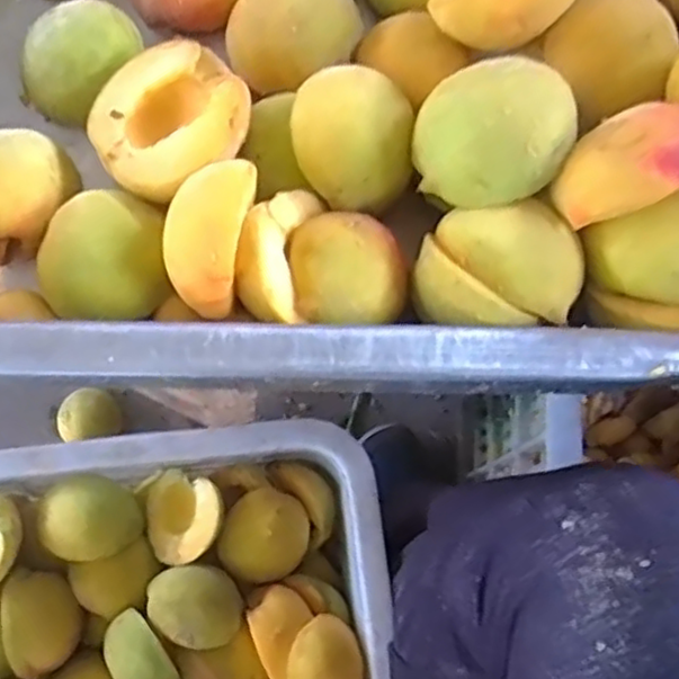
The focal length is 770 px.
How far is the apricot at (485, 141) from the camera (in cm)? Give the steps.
Edge pixels: (412, 134), (578, 134)
Actual span ≈ 6.4 cm
Span in pixels = 578 - 412 = 166 px
Distance from the camera = focal length · actual span / span in pixels = 770 · 6.4 / 166 = 29.7 cm
